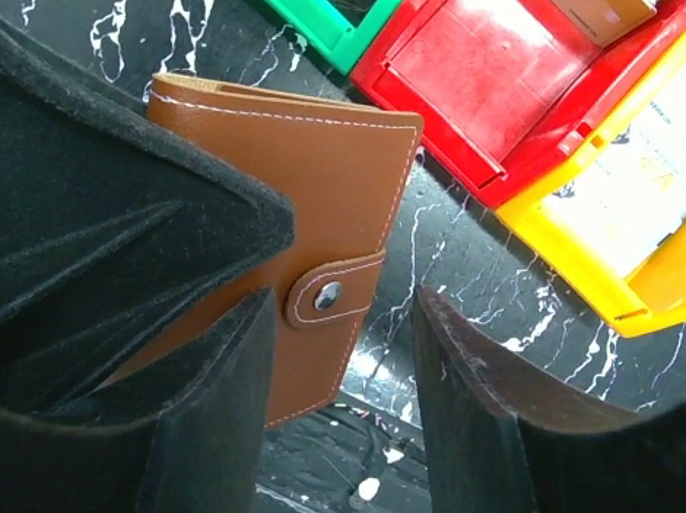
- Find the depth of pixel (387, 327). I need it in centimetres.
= 38.7
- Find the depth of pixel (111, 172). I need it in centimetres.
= 9.9
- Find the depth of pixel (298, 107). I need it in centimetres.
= 12.8
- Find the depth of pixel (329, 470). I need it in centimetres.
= 39.9
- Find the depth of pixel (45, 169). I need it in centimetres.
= 9.1
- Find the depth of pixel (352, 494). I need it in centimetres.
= 40.0
